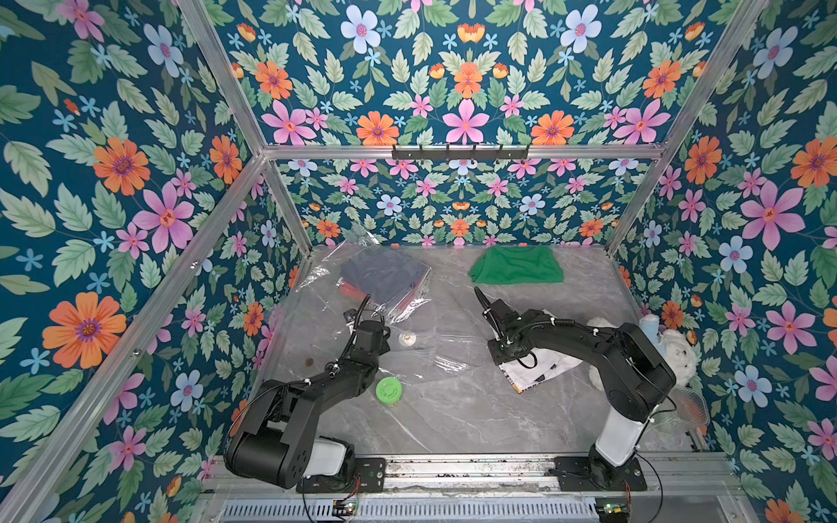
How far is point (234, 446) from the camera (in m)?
0.433
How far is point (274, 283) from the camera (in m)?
1.063
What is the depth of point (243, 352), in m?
0.904
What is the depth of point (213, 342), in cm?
79.1
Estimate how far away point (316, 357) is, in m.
0.943
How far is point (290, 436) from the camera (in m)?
0.436
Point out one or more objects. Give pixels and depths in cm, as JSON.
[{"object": "clear vacuum bag", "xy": [446, 341], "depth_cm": 90.3}, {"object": "bag of folded clothes", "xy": [395, 280], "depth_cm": 102.4}, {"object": "green tank top", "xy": [498, 267], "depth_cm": 113.1}, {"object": "white round bag valve", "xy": [406, 339], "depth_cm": 96.4}, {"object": "green round lid container", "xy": [389, 388], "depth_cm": 83.6}]
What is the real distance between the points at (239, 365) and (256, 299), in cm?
19.3
